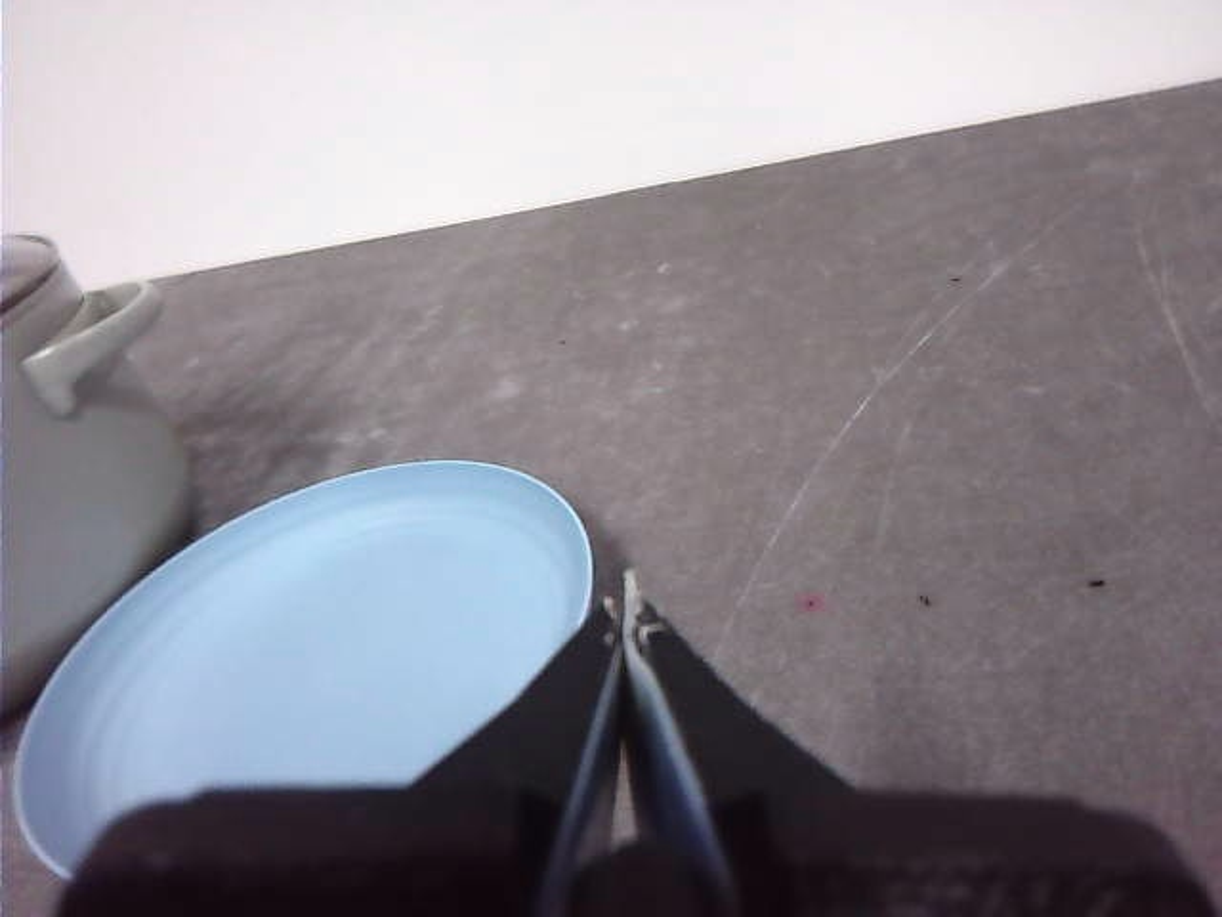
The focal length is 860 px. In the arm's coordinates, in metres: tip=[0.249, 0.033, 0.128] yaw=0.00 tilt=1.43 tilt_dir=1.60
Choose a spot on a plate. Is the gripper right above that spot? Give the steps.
Plate: at (308, 650)
Spot straight below the gripper: below the image
Gap right in the image: about -0.142 m
Gap up in the image: about 0.141 m
Image right, in the arm's axes = (cos(yaw), sin(yaw)) = (cos(0.00), sin(0.00)) = (1.000, 0.000)
Image up, in the arm's axes = (-sin(yaw), cos(yaw)) = (0.000, 1.000)
Move = gap right * image right + gap up * image up = -0.142 * (1.000, 0.000) + 0.141 * (0.000, 1.000) = (-0.142, 0.141) m
Target = tip + move = (0.249, 0.033) + (-0.142, 0.141) = (0.107, 0.174) m
Length of the move = sqrt((-0.142)^2 + 0.141^2) = 0.200 m
Lined up (within 0.02 m)? 0.200 >= 0.02, so no
